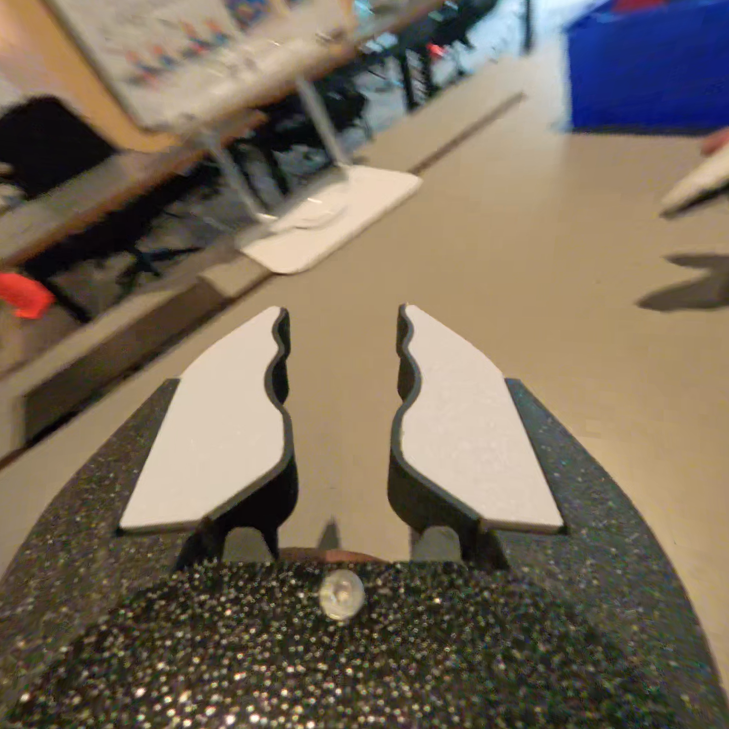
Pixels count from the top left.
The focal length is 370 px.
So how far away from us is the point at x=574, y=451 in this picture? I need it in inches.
I'd estimate 3.2 in.
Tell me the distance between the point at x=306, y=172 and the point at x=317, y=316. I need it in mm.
About 2496 mm, straight-line.
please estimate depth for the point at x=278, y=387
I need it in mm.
Close to 96 mm.
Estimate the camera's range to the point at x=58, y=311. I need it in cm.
It's 250.4 cm away.
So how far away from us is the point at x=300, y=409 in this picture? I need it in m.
Roughly 0.287 m.
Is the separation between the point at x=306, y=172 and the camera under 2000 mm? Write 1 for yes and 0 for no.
0
